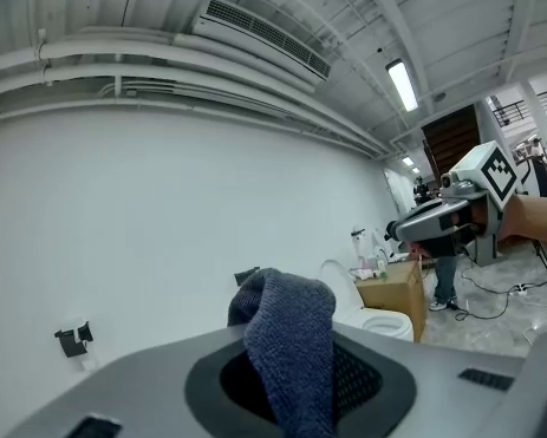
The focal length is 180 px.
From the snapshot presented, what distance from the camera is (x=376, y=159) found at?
12.753ft

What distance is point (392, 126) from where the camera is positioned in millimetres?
2925

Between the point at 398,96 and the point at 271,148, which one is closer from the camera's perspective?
the point at 271,148

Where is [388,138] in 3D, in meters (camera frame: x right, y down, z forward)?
(2.433, -1.811, 3.265)

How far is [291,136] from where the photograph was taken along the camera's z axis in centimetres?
212.2

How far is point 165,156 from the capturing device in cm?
117.8

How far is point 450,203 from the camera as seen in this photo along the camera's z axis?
164 millimetres

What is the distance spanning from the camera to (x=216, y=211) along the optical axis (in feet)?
4.237

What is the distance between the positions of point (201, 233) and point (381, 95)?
2.934m

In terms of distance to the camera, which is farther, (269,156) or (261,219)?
(269,156)

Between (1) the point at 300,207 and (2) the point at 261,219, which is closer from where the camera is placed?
(2) the point at 261,219

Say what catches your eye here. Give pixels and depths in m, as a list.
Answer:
- cloth (292,368): 0.054 m

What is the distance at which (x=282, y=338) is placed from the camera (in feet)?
0.202

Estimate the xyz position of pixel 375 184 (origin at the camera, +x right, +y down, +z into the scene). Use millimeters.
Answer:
(2148, -771, 3426)

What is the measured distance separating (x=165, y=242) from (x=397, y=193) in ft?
17.431

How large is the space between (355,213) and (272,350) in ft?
9.020

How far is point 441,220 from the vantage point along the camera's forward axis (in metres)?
0.158

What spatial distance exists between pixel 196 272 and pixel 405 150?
5.138 m
